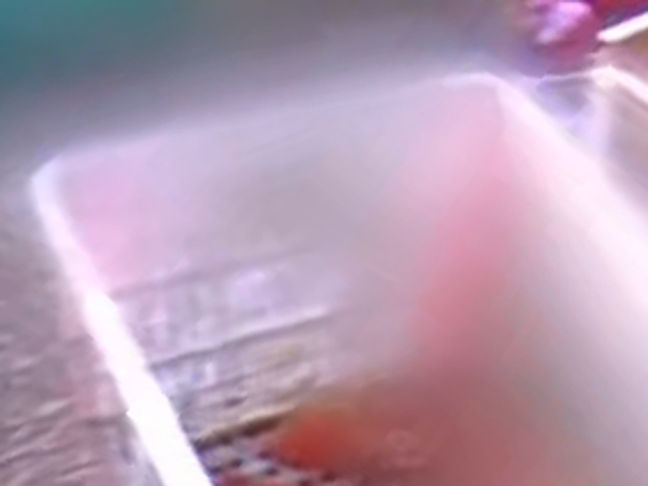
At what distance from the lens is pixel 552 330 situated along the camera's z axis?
98.1 centimetres

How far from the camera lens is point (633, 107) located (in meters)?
1.044

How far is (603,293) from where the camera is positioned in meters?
0.922

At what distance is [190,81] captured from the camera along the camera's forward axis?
1425 millimetres

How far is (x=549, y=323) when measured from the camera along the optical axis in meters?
0.981

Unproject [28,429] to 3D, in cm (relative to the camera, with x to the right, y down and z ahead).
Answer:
(-23.4, 15.0, 113.4)

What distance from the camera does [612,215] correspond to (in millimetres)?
920

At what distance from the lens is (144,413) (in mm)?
750

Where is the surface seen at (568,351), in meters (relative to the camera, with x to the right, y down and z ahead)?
(0.176, 0.078, 0.980)

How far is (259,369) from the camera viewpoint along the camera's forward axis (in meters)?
1.115

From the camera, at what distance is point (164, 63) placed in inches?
56.16

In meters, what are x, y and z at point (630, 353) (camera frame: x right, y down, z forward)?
(0.208, 0.075, 0.920)
